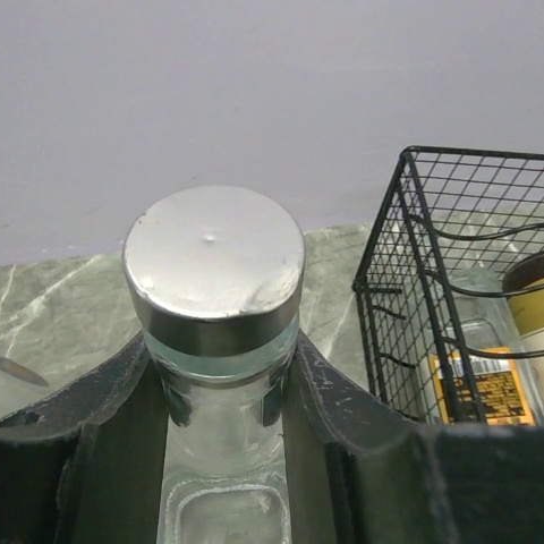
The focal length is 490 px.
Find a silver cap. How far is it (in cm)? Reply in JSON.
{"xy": [214, 254], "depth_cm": 8.7}
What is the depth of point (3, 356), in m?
0.347
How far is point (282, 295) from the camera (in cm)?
8.4
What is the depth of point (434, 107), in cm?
36.3
